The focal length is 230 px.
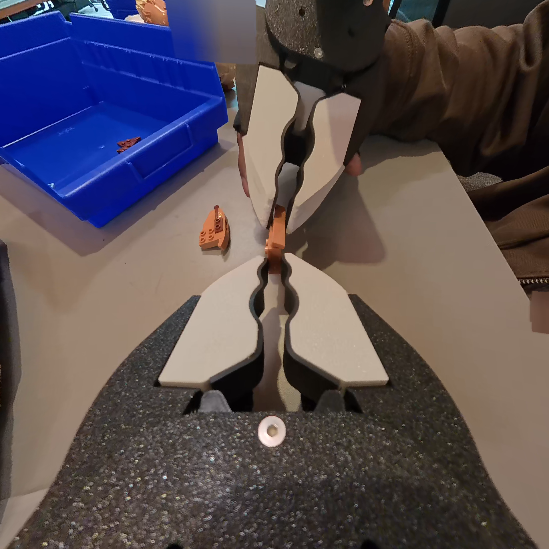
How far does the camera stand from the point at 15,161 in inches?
6.26

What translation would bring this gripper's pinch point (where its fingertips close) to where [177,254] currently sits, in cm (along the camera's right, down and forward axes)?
(-8.9, -0.9, 6.9)

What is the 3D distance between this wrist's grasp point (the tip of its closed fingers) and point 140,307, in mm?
120

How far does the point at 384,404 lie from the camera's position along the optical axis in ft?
0.19

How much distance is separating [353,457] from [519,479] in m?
0.15

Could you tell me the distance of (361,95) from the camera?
5.59 inches

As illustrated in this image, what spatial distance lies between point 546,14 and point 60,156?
0.54 metres

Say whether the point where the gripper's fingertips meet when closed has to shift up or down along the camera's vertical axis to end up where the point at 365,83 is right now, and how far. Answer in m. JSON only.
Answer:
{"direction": "up", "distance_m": 0.108}

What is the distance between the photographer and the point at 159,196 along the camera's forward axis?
0.26m

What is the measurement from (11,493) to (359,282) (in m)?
0.25

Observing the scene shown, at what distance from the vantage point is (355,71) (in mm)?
139

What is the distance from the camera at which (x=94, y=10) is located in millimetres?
3284

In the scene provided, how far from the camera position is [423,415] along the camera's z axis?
56mm

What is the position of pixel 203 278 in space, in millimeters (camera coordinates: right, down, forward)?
(-61, 4, 197)

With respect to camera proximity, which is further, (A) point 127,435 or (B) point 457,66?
(B) point 457,66

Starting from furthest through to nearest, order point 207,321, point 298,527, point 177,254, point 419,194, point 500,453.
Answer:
point 419,194
point 177,254
point 500,453
point 207,321
point 298,527

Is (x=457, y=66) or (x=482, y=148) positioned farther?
(x=482, y=148)

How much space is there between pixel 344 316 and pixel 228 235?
0.497 ft

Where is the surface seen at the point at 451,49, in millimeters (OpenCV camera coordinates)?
(166, -211, 216)

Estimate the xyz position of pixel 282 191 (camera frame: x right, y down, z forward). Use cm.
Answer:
(0.9, -9.1, 25.3)

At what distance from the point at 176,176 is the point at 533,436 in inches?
14.40

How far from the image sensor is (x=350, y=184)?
252 mm

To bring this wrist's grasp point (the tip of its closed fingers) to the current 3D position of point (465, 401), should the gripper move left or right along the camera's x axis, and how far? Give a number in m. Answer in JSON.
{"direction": "right", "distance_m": 0.117}

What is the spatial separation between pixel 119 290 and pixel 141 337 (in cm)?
5.2

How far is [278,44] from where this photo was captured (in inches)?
5.21

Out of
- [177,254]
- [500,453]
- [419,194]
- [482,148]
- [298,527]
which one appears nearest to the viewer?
[298,527]

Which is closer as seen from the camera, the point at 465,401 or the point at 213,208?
the point at 465,401
